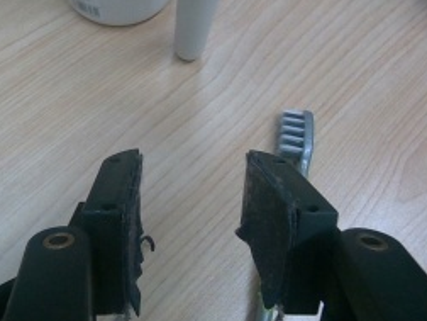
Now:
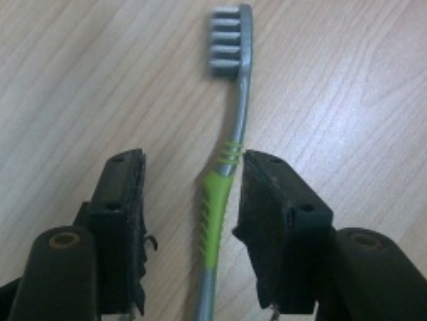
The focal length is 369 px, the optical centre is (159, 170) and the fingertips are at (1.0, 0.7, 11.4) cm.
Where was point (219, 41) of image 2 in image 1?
[288, 132]
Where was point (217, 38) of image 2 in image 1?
[286, 129]
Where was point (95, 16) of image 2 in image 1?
[193, 102]
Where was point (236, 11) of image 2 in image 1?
[301, 114]
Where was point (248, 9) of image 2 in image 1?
[310, 114]
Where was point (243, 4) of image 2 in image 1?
[306, 110]
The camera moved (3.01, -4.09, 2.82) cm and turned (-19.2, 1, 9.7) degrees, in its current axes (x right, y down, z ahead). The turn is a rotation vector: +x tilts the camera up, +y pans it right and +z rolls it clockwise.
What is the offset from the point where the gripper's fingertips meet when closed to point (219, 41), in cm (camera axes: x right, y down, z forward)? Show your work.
Same point in image 1: (288, 132)
Lens distortion: small
Without the rotation = (288, 132) rotated by (19.2, -1, -9.7) degrees = (274, -26)
Disparity in y = -26 - 41 = -67 px
Pixels from centre = -26 - 170 = -196 px
Depth = (focal length * move down - pixels from centre * move ahead) / disparity = (369 * (-4.09) - (-196) * 2.82) / (-67) = (-1509.21 - (-552.72)) / (-67) = -956.49 / (-67) = 14.3 cm
Right of the camera = (x - centre x) * depth / focal length = (219 - 159) * 14.3 / 369 = 2.3 cm
Down from the camera = (y - centre y) * depth / focal length = (41 - 170) * 14.3 / 369 = -5.0 cm
Offset = (right, down, depth) - fingertips = (2.3, -5.0, 14.3) - (1.0, 0.7, 11.4) = (1.3, -5.7, 2.9) cm
If I closed now, would that point be between the fingertips? no
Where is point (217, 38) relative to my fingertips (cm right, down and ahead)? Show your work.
Same point in image 1: (286, 129)
Lens distortion: small
Without the rotation = (286, 129) rotated by (19.2, -1, -9.7) degrees = (272, -29)
Disparity in y = -29 - 38 = -67 px
Pixels from centre = -29 - 170 = -199 px
Depth = (focal length * move down - pixels from centre * move ahead) / disparity = (369 * (-4.09) - (-199) * 2.82) / (-67) = (-1509.21 - (-561.18)) / (-67) = -948.03 / (-67) = 14.1 cm
Right of the camera = (x - centre x) * depth / focal length = (217 - 159) * 14.1 / 369 = 2.2 cm
Down from the camera = (y - centre y) * depth / focal length = (38 - 170) * 14.1 / 369 = -5.0 cm
Offset = (right, down, depth) - fingertips = (2.2, -5.0, 14.1) - (1.0, 0.7, 11.4) = (1.2, -5.7, 2.7) cm
If I closed now, would that point be between the fingertips? no
